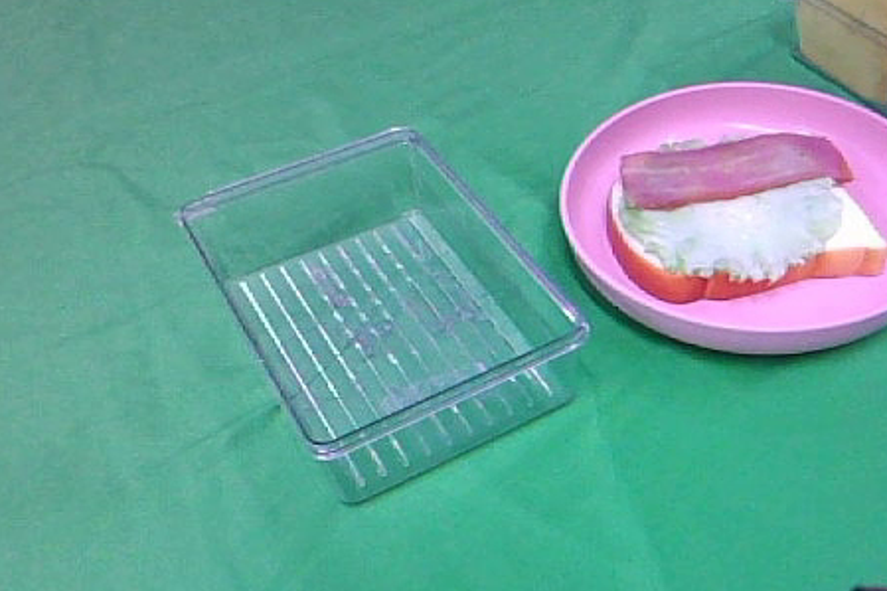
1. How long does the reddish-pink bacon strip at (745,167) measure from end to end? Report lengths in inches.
Approximately 4.8 in.
